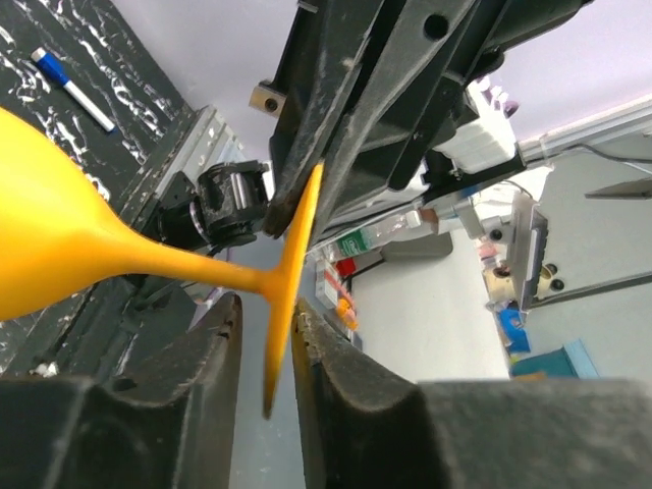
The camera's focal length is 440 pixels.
**Question:** What is the depth value of the marker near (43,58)?
A: 9 centimeters
B: 45 centimeters
C: 21 centimeters
**Answer:** B

**Question:** From the wrist camera, does the marker show up left or right of the gripper?
A: right
B: left
**Answer:** B

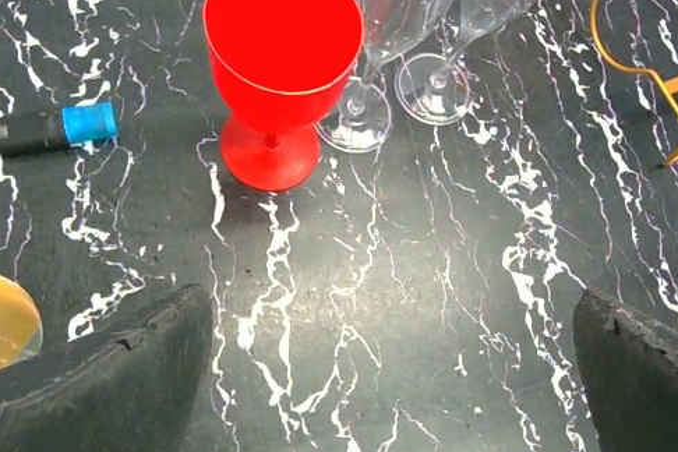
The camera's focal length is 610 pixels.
**Question:** What is the depth value of the black marker?
A: 19 centimeters
B: 9 centimeters
C: 41 centimeters
**Answer:** C

**Question:** From the wrist camera, does the blue cap near (88,122) show up left or right of the gripper?
A: left
B: right
**Answer:** A

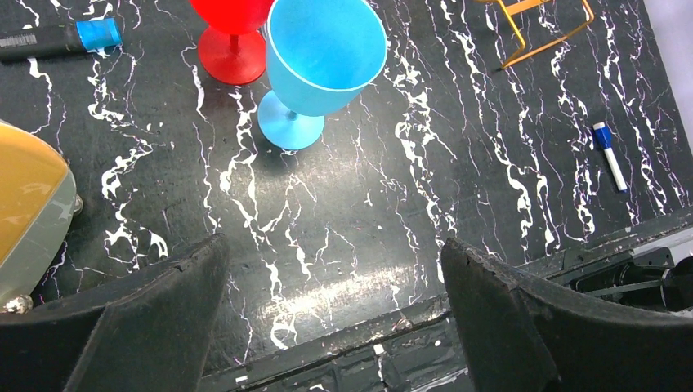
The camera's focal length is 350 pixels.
**Question:** What is the depth value of the red goblet?
A: 37 centimeters
B: 22 centimeters
**Answer:** A

**Question:** From the wrist camera, does the black marker show up left or right of the gripper?
A: right
B: left
**Answer:** B

